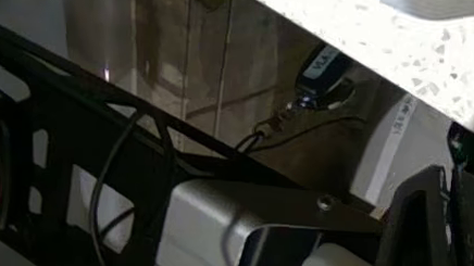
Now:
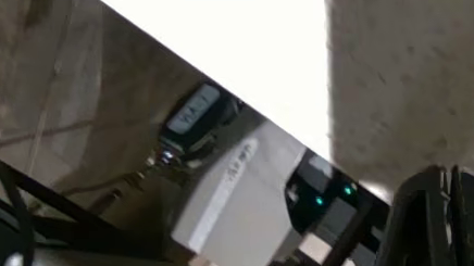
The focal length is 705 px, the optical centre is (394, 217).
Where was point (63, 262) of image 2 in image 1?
[211, 189]
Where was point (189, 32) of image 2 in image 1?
out of view
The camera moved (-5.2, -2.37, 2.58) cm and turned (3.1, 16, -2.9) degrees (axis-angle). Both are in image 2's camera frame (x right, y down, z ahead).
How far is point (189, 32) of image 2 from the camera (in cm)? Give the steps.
Same point in image 1: out of view, so can't triangulate
Depth by eye ≈ 18.4 cm
